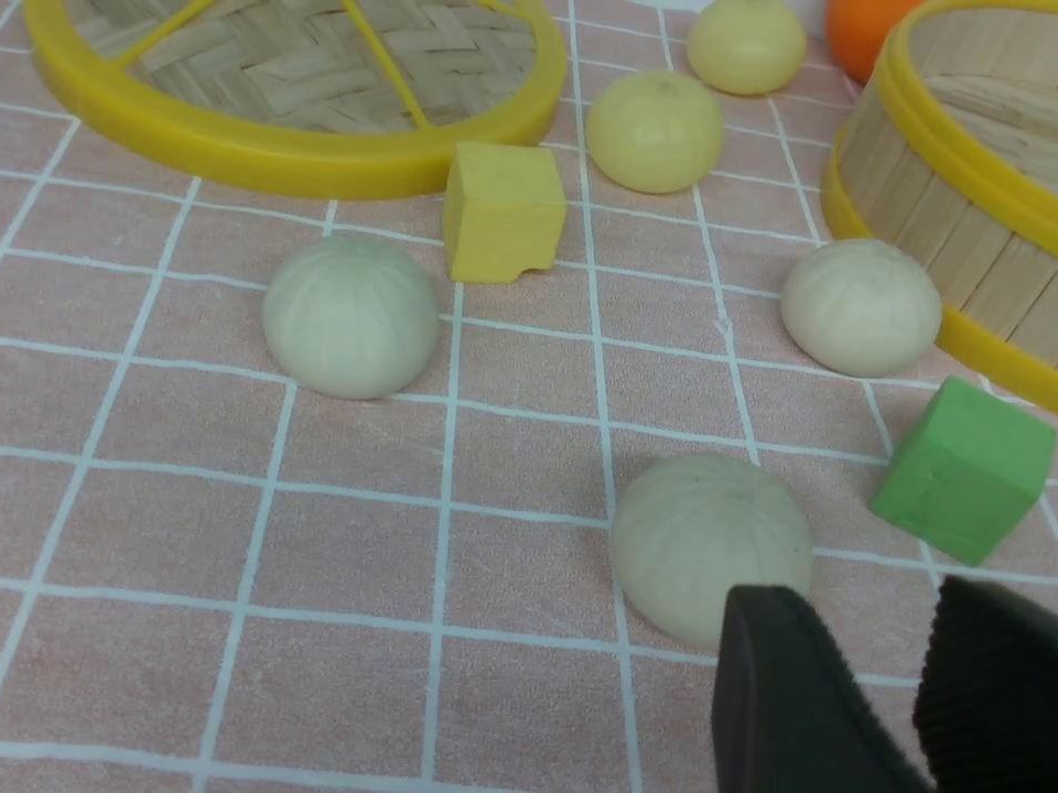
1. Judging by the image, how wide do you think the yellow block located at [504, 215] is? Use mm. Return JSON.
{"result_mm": 43}
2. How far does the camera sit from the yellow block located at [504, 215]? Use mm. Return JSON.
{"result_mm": 332}
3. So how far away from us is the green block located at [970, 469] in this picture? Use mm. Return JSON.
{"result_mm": 287}
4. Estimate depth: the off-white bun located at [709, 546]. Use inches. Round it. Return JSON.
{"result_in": 10}
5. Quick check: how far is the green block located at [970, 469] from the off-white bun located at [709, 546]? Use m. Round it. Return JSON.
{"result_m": 0.09}
